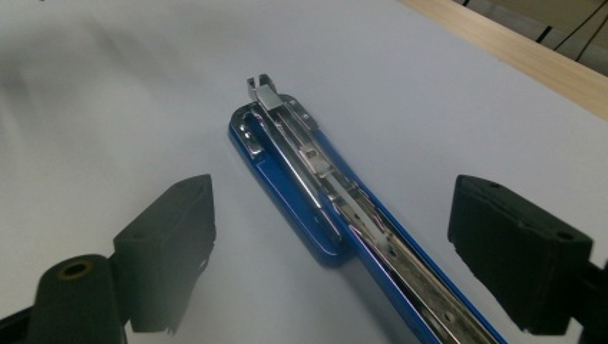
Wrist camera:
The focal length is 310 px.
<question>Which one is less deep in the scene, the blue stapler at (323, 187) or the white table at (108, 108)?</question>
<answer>The blue stapler.</answer>
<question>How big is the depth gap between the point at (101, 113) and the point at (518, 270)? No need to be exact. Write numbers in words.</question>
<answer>Eighteen centimetres.</answer>
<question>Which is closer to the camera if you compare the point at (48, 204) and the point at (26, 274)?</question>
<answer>The point at (26, 274).</answer>
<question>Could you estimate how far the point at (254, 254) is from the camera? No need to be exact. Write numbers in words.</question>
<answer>Eighteen centimetres.</answer>
